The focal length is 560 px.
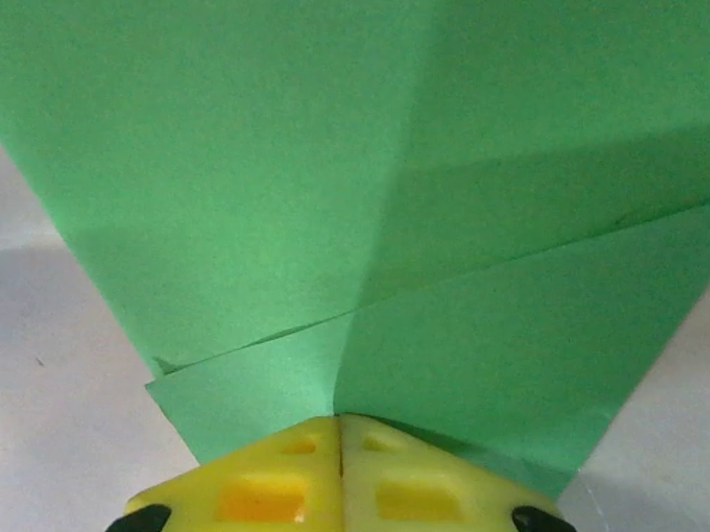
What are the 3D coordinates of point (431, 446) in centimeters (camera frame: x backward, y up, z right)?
(-8.1, -2.6, 1.1)

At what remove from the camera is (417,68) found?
0.066m

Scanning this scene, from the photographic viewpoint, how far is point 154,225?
3.68 inches

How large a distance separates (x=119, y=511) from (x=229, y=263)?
0.086 meters

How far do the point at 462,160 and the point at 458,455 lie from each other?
0.045 m

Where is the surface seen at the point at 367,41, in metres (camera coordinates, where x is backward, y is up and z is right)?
(-0.067, 0.028, 0.002)

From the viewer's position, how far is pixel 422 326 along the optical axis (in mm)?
80

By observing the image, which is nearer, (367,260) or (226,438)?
(367,260)

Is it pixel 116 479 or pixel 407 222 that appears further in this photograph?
pixel 116 479

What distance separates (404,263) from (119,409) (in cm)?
7.8

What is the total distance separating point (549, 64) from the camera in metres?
0.060

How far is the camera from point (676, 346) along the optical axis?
67 mm

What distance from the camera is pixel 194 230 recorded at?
0.090 metres

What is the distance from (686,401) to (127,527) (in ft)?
0.219

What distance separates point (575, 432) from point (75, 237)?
91mm

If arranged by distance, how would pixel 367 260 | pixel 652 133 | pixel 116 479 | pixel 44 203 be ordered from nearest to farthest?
pixel 652 133
pixel 367 260
pixel 44 203
pixel 116 479

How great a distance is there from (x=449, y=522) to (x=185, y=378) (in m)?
0.061

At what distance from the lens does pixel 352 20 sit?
67 millimetres

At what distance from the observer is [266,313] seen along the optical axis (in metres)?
0.091

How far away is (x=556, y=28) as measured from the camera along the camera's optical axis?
0.059 m

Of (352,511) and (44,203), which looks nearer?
(352,511)

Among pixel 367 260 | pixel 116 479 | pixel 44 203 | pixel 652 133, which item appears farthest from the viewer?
pixel 116 479

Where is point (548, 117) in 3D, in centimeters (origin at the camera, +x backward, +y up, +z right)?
(-6.2, 1.7, 2.2)
